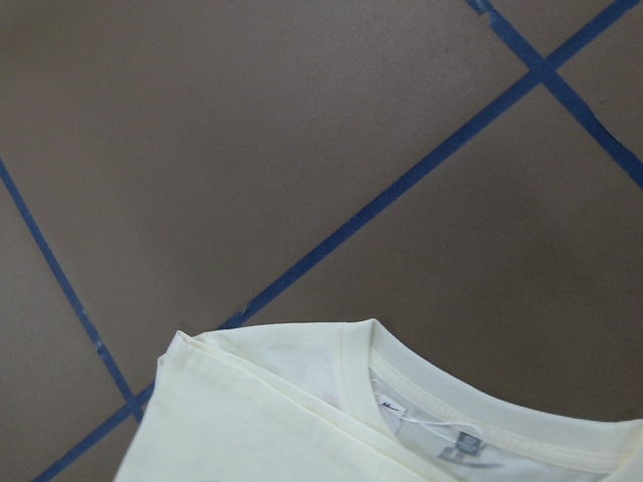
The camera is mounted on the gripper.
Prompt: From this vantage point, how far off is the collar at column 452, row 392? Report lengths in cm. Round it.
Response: I'd say 30 cm.

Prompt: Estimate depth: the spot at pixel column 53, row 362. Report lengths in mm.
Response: Close to 417 mm.

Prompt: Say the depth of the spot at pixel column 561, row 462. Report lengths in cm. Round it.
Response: I'd estimate 27 cm.

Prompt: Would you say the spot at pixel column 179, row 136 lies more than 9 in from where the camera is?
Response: yes

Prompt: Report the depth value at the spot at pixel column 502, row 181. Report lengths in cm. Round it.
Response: I'd say 29 cm.

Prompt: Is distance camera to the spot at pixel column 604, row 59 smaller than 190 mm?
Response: no

